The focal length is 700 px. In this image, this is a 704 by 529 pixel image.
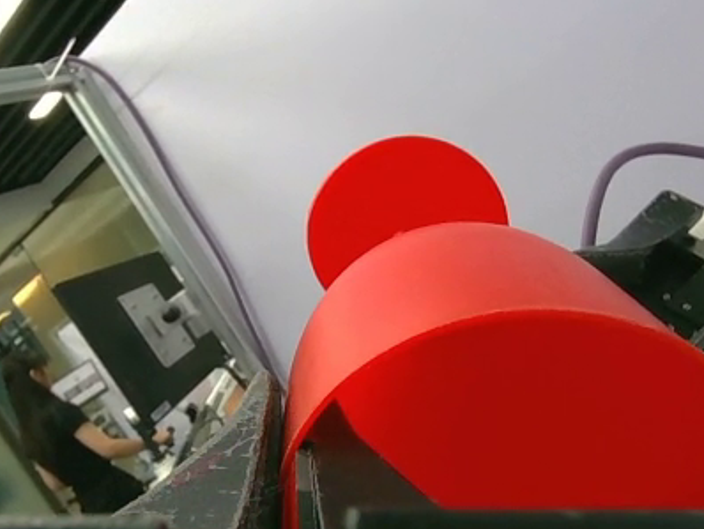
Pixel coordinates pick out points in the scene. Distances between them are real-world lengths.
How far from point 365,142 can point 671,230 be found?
0.473 metres

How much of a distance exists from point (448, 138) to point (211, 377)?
483mm

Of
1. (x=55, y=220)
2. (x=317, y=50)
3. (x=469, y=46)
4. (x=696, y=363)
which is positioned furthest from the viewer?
(x=55, y=220)

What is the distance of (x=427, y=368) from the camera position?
0.518 feet

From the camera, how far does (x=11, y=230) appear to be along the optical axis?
4.336m

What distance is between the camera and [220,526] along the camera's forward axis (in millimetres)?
68

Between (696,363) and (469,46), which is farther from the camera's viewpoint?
(469,46)

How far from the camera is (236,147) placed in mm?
840

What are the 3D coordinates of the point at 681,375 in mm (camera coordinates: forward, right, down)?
(127, 59, 20)

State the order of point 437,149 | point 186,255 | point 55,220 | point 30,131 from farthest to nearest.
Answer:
point 55,220, point 30,131, point 186,255, point 437,149

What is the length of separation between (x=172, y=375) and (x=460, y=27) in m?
0.551

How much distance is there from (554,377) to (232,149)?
73.5cm

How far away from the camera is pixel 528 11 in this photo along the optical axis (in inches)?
25.55

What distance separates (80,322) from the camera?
31.82 inches

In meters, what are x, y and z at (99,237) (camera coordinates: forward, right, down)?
(4.268, -1.581, -0.166)

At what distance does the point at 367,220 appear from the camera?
25.2 centimetres

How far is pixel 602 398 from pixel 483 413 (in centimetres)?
2.6

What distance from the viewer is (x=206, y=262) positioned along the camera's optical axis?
90.2cm

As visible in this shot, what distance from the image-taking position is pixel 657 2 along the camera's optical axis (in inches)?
23.71

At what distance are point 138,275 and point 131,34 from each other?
32.1 centimetres

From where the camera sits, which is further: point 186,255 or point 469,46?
point 186,255

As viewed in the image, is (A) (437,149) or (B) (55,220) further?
(B) (55,220)

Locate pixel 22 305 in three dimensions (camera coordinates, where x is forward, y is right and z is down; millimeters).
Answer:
(4372, -2145, 264)
